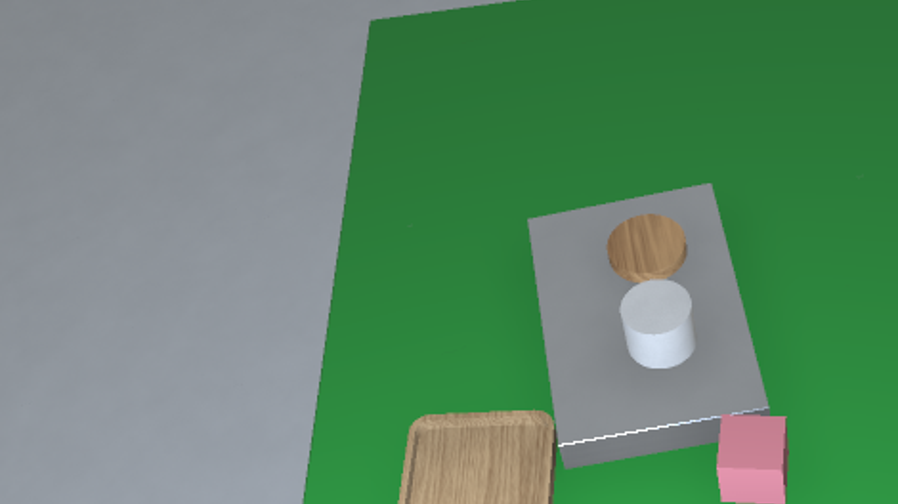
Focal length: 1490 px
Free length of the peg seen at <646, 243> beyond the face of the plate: 0.4 inches
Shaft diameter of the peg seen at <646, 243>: 2.1 inches
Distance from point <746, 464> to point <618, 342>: 5.4 inches
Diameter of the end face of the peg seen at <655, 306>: 1.8 inches
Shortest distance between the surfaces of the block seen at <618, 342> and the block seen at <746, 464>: 0.3 inches
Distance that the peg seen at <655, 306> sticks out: 1.4 inches
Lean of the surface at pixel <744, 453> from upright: 90 degrees
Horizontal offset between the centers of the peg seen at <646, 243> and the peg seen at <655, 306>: 3.1 inches
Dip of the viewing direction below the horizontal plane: 46 degrees
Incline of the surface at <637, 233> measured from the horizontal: 0 degrees
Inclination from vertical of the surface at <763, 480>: 0 degrees
